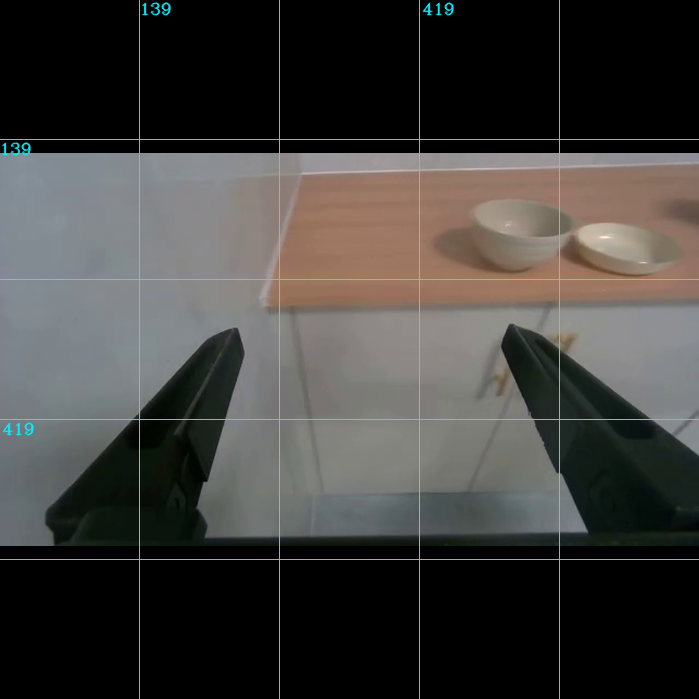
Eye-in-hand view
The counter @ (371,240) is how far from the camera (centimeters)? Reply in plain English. In camera coordinates, the counter @ (371,240) has a depth of 62.6 cm.
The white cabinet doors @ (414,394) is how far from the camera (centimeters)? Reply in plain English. The range from the camera to the white cabinet doors @ (414,394) is 66.7 cm.
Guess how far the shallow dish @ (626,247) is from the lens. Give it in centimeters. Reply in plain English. The estimated depth of the shallow dish @ (626,247) from the camera is 59.5 cm.
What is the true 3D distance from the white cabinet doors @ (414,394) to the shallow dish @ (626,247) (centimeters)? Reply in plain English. The distance of the white cabinet doors @ (414,394) from the shallow dish @ (626,247) is about 44.2 cm.
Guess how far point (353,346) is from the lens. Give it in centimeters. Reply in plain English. From where the picture was taken, point (353,346) is about 57.2 cm away.
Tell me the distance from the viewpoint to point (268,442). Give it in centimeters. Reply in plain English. The camera sees point (268,442) at a depth of 51.6 cm.
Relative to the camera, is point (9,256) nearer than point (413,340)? yes
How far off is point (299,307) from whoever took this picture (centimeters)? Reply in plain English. Point (299,307) sits 51.2 cm from the camera.
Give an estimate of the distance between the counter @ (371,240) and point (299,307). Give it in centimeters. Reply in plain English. The straight-line distance between the counter @ (371,240) and point (299,307) is 20.8 cm.
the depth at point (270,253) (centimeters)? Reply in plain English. Along the camera's viewing axis, point (270,253) is 52.5 cm out.
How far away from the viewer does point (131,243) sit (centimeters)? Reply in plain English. The estimated depth of point (131,243) from the camera is 21.1 cm.
